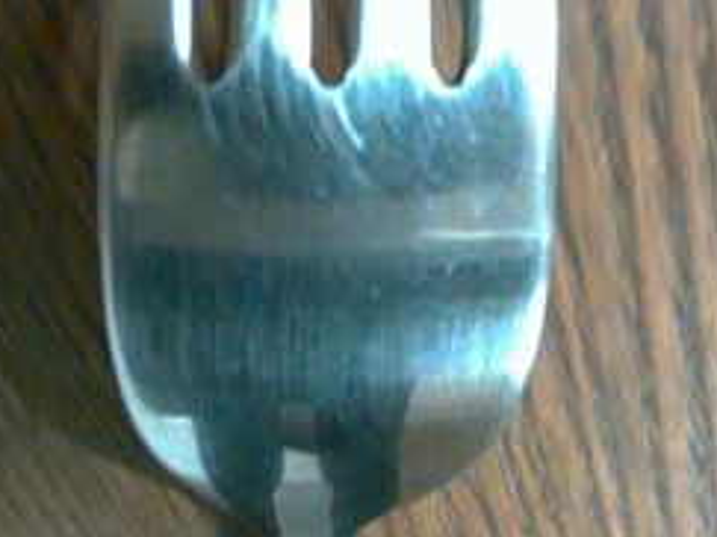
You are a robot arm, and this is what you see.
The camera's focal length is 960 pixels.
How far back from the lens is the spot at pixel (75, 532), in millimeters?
The camera is 85 mm from the spot at pixel (75, 532).
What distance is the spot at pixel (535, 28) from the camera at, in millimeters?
66 mm.
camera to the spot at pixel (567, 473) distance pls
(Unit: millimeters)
I'd estimate 86 mm.
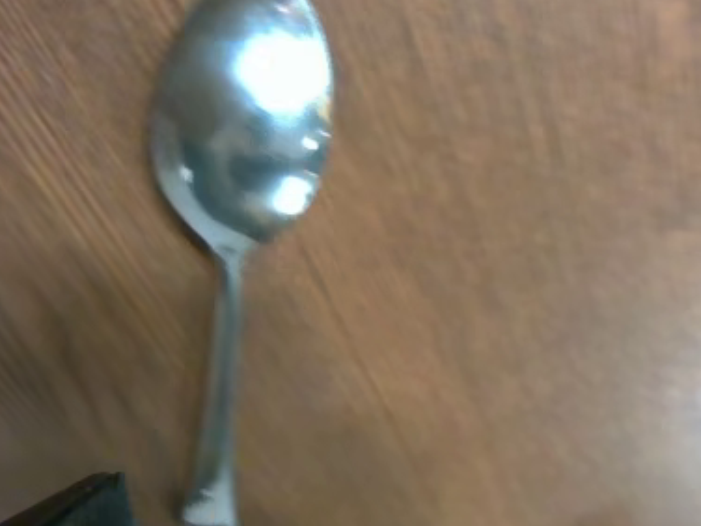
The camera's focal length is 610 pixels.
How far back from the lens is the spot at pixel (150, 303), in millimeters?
The camera is 184 mm from the spot at pixel (150, 303).
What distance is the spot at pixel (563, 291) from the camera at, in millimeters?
179 mm.
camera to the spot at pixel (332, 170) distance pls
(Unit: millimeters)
I'd estimate 165 mm.
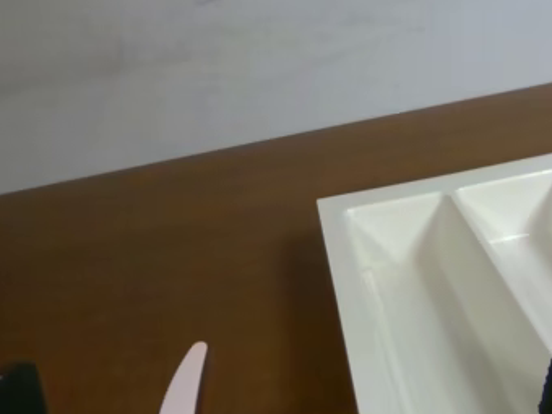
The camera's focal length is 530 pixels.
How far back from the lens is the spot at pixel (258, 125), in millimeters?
The camera is 619 mm from the spot at pixel (258, 125).
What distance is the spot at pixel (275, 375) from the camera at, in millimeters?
321 mm.
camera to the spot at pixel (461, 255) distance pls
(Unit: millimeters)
I'd estimate 340 mm.
